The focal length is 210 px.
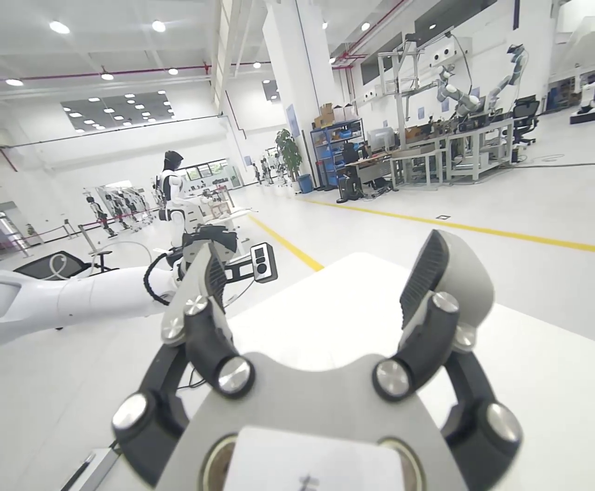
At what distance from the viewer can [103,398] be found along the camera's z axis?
50.24 inches

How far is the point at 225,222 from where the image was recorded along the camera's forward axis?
9.056 feet

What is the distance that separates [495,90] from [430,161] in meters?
1.31

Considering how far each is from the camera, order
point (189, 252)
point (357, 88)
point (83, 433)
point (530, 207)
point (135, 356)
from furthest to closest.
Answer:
point (357, 88) > point (530, 207) > point (135, 356) > point (83, 433) > point (189, 252)

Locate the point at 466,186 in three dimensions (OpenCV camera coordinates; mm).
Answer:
(2479, -700, 3377)

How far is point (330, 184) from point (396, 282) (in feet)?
16.88

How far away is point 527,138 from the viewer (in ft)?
13.76

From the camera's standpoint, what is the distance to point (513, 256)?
161.8 cm

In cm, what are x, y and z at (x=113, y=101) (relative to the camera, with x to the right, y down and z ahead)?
(-546.6, -345.7, 559.5)

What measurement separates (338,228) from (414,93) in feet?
10.66

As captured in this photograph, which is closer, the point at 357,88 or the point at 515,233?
the point at 515,233

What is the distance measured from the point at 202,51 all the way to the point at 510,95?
24.107 feet

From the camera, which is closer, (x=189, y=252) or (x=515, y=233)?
(x=189, y=252)

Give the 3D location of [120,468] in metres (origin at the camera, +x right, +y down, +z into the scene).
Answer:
(-0.870, 1.069, 0.907)

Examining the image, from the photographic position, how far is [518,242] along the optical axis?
5.799ft

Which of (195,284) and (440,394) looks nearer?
(195,284)

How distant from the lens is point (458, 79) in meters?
3.58

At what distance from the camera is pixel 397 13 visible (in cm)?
500.6

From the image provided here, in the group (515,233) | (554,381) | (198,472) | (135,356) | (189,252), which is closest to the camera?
(198,472)

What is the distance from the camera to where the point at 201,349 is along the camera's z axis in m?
0.07

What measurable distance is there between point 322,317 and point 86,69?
8419 mm

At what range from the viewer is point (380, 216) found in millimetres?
3056

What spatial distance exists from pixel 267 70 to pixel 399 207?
637.5 centimetres
